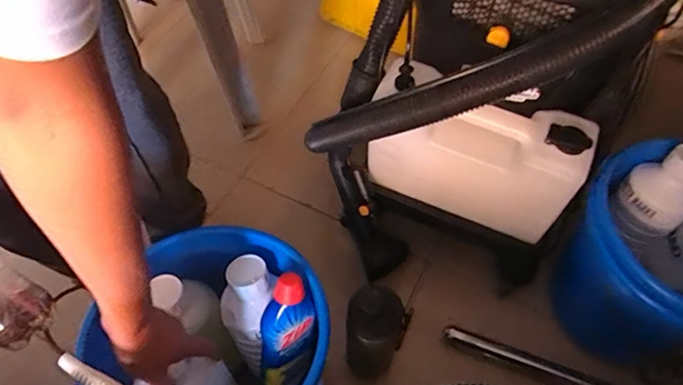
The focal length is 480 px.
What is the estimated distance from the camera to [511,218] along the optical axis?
66.4 cm

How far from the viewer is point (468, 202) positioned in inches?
26.76

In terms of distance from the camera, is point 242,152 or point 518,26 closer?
point 518,26

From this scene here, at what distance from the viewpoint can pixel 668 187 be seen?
0.601 m

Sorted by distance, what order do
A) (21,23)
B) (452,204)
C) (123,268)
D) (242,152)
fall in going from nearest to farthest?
(21,23) → (123,268) → (452,204) → (242,152)

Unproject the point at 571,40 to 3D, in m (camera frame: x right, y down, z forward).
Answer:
(0.235, -0.154, 0.472)

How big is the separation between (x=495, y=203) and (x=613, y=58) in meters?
0.235

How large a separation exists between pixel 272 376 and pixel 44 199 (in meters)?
0.366

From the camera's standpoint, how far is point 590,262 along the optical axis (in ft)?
2.046

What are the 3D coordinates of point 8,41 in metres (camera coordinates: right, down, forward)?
(-0.155, -0.070, 0.233)

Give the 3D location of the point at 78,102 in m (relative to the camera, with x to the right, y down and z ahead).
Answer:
(-0.150, -0.051, 0.284)

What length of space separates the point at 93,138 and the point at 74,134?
0.033ft

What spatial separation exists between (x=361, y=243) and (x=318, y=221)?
6.34 inches

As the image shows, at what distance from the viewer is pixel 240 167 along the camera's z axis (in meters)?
0.942

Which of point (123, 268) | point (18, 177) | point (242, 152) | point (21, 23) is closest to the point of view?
point (21, 23)

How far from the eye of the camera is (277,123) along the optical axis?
1.046 m

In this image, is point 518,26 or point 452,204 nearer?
point 518,26

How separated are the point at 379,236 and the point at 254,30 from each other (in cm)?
62.2

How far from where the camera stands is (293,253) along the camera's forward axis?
576 mm

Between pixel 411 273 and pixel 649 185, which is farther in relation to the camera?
pixel 411 273

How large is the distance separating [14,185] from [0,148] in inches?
1.14

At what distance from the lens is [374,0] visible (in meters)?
1.062

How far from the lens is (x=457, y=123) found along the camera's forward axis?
608 millimetres
